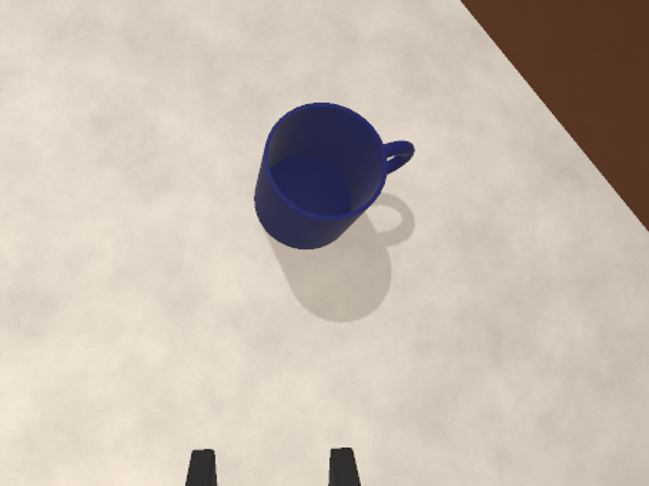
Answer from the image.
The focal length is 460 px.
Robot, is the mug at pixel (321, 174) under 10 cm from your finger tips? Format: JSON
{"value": false}

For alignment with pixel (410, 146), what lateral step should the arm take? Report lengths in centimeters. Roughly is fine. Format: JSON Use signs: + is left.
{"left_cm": -10}

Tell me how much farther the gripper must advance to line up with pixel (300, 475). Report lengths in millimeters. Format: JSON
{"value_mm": 143}

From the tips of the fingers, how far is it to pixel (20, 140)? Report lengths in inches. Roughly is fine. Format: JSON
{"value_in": 13}

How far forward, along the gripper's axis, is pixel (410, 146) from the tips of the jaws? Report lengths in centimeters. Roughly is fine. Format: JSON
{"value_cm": 23}

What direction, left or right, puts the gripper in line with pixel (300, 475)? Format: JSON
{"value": "right"}

